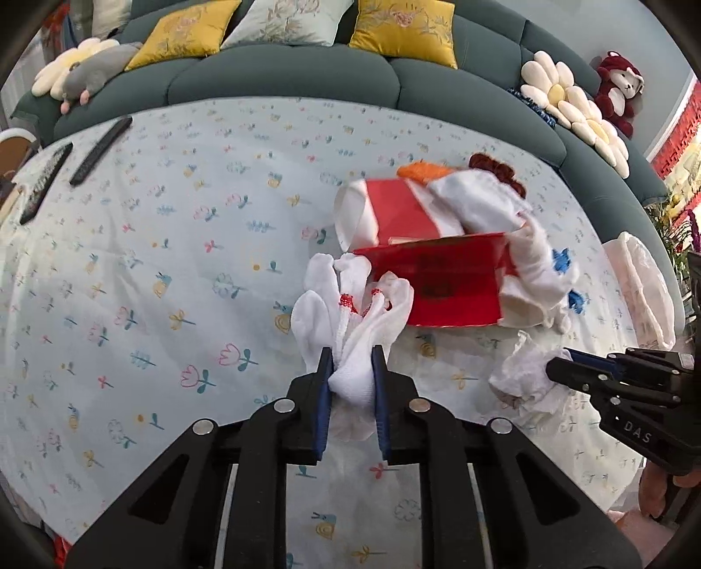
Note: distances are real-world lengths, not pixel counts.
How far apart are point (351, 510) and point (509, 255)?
19.8 cm

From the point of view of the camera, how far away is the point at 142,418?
117 millimetres

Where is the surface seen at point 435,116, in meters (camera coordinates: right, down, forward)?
(0.246, -0.490, 0.648)

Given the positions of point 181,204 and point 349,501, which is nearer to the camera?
point 349,501

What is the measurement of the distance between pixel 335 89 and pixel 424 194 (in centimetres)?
61.8

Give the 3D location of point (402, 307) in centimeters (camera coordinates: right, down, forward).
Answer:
(2.6, 1.1, 13.3)

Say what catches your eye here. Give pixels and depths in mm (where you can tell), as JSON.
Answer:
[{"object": "pale plastic bag", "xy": [644, 288]}, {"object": "teal sofa", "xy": [284, 73], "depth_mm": 562}]

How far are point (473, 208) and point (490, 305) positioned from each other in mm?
80

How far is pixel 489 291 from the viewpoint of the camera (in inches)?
6.23

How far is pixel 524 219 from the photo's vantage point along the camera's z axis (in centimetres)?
17.5

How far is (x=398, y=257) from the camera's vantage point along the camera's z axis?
155 mm

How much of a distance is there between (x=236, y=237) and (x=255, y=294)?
0.053m

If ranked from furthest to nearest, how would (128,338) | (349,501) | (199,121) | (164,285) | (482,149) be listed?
1. (482,149)
2. (199,121)
3. (164,285)
4. (128,338)
5. (349,501)

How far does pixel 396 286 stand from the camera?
14.4 cm

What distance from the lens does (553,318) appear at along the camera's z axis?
0.197m

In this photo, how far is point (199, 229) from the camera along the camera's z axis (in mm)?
192

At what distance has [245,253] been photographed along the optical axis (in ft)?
0.619

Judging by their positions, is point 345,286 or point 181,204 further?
point 181,204
